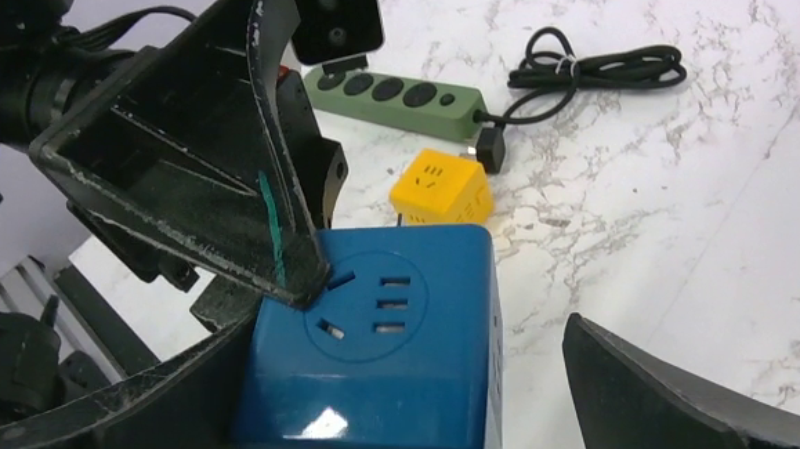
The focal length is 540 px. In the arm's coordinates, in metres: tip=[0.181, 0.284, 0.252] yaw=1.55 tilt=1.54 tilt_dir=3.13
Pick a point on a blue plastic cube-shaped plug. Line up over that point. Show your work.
Blue plastic cube-shaped plug: at (370, 401)
Where the gripper would land: (412, 332)
Error right in the picture: about -0.001 m
Error up in the picture: about -0.029 m
Picture right, in the arm's axes = (cos(yaw), sin(yaw)) = (cos(1.55), sin(1.55)) = (0.021, 1.000)
Picture up, in the arm's axes = (-sin(yaw), cos(yaw)) = (-1.000, 0.021)
Move = error right * picture right + error up * picture up = -0.001 * (0.021, 1.000) + (-0.029) * (-1.000, 0.021) = (0.029, -0.002) m
New position = tip + move = (0.181, 0.284) + (0.029, -0.002) = (0.210, 0.282) m
Length of the move = sqrt(0.029^2 + (-0.002)^2) = 0.029 m
Lined up before moving (within 0.02 m)? 0.029 >= 0.02, so no
